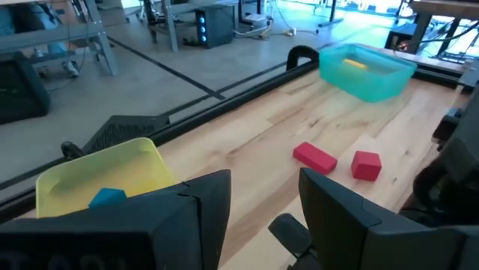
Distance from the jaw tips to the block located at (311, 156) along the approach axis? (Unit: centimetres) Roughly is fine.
24 centimetres.
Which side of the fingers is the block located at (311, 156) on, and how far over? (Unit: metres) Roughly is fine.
0.09 metres to the right.
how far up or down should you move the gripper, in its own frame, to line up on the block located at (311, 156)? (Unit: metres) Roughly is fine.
0.10 metres down.
